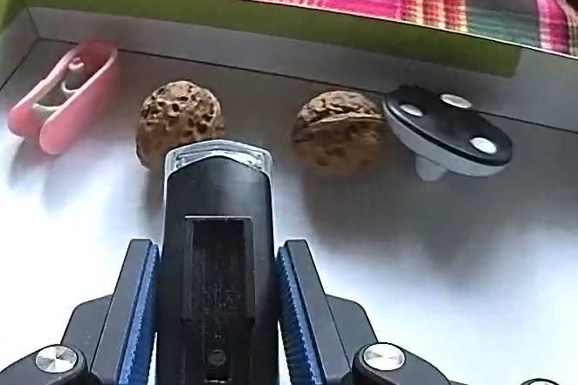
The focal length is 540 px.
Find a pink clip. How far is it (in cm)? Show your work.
Position in the image: (72, 97)
Endpoints: (28, 139), (116, 51)
Size in pixels = √((116 - 28)² + (139 - 51)²) = 124 px
True size ≈ 4.7 cm
Depth = focal length · true size / size in pixels = 540 · 4.7 / 124 = 20.5 cm
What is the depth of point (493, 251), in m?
0.148
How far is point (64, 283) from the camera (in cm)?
16.1
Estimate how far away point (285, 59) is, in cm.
19.7
